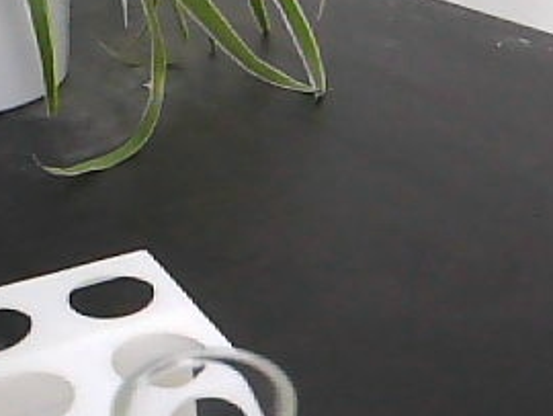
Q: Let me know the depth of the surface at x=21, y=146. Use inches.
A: I'd estimate 22.8 inches.
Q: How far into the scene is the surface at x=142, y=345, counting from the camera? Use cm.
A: Around 25.6 centimetres.
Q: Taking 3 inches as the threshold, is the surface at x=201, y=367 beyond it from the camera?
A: yes
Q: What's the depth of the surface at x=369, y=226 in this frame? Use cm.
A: I'd estimate 50.4 centimetres.
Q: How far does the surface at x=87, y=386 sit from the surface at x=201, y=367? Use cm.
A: They're about 12.7 centimetres apart.
